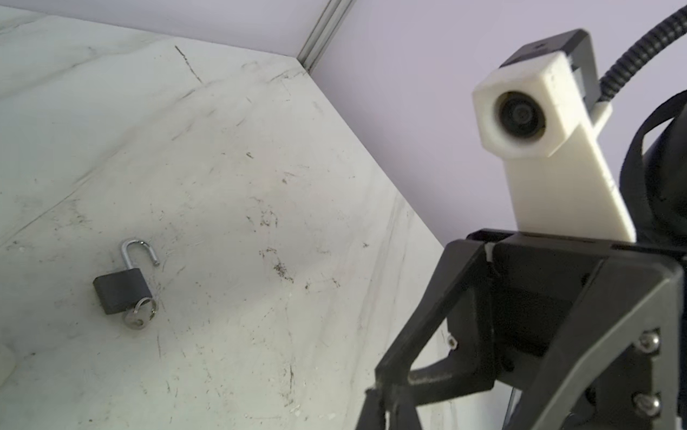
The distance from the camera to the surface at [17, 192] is 33.0 centimeters.
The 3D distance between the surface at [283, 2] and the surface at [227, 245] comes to 47.9 centimeters.
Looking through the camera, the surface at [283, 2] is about 68.3 centimeters away.
